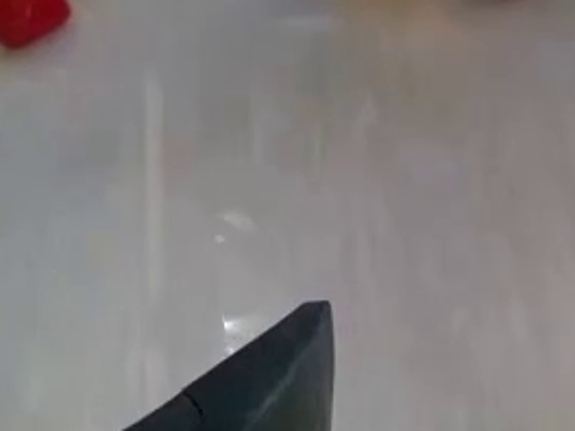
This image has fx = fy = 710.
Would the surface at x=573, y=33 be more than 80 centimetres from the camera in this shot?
nope
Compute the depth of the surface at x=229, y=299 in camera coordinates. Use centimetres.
Looks like 24.1 centimetres.
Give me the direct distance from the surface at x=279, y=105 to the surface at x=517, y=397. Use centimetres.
15.8 centimetres
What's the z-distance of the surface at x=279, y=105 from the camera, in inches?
It's 11.9 inches away.
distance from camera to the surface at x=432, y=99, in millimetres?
That's 298 millimetres.
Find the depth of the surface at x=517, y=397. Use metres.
The surface at x=517, y=397 sits about 0.205 metres away.
